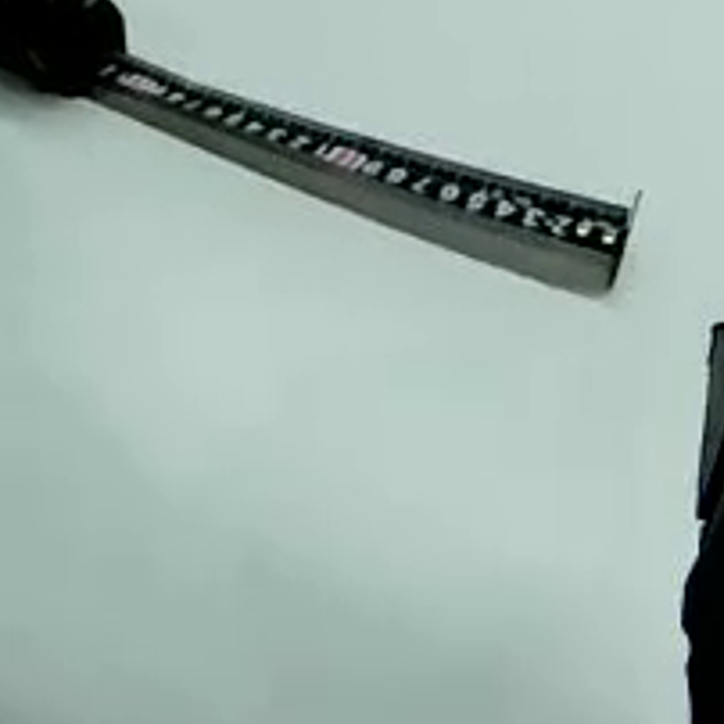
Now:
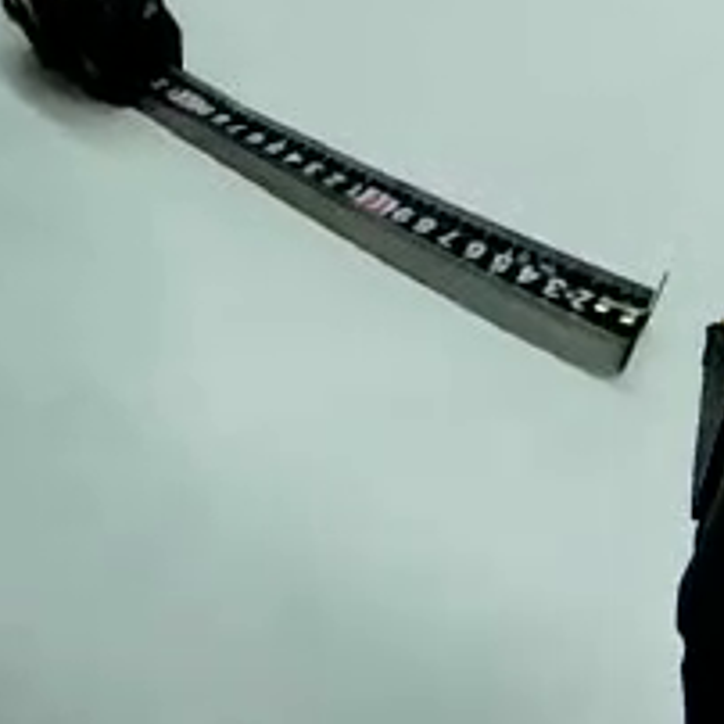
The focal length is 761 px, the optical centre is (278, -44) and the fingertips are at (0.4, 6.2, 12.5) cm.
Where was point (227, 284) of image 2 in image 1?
[204, 255]
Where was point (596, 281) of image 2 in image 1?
[573, 206]
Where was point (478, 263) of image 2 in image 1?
[454, 204]
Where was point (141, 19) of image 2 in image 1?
[83, 8]
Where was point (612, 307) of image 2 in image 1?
[592, 228]
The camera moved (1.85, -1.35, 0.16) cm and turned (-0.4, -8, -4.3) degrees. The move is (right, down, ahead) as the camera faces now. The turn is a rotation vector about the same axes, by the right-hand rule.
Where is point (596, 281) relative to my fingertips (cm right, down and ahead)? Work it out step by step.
In image 1: (573, 206)
Lens distortion: too large to triangulate
Depth: about 20.7 cm
Right of the camera: about 9.9 cm
Down from the camera: about 10.1 cm
From the fingertips = (right, down, depth) - fingertips = (9.9, 10.1, 20.7) - (0.4, 6.2, 12.5) = (9.5, 3.9, 8.2) cm
Would closing now pinch that exact spot? no
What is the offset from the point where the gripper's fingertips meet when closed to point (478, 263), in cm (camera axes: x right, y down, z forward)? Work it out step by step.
In image 1: (454, 204)
Lens distortion: too large to triangulate
Depth: about 22.3 cm
Right of the camera: about 6.4 cm
Down from the camera: about 9.8 cm
From the fingertips = (right, down, depth) - fingertips = (6.4, 9.8, 22.3) - (0.4, 6.2, 12.5) = (6.0, 3.6, 9.8) cm
Would closing now pinch that exact spot? no
